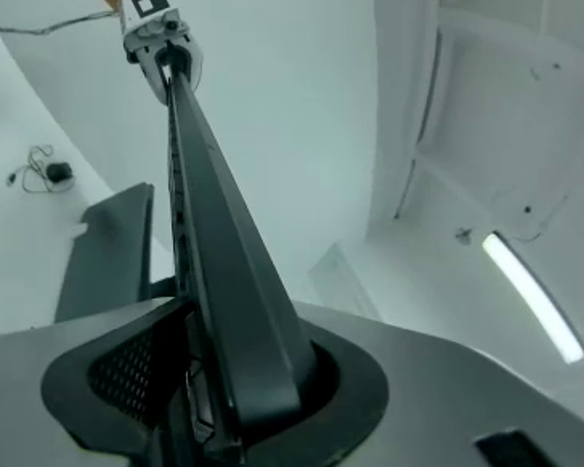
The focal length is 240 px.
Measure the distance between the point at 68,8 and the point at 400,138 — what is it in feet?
9.722

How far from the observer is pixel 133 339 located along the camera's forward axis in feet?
0.231

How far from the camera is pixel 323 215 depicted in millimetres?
2703

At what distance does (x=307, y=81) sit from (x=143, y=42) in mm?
1439

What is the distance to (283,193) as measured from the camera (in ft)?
7.047

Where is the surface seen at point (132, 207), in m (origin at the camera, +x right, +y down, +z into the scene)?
(-0.408, -0.052, 0.537)

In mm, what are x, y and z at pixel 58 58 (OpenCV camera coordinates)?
(-1142, -843, 634)

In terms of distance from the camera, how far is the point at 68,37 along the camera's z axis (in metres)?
0.593

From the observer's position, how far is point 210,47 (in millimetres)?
1000

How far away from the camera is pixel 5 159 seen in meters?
0.294

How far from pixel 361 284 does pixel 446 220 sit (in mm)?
1333

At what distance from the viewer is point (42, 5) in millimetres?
405

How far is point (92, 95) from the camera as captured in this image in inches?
34.18

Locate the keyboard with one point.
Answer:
(214, 247)

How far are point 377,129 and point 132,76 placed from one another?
209.7 centimetres

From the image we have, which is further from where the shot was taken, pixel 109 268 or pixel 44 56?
pixel 44 56

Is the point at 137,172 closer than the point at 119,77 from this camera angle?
No

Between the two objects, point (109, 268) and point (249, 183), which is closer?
point (109, 268)
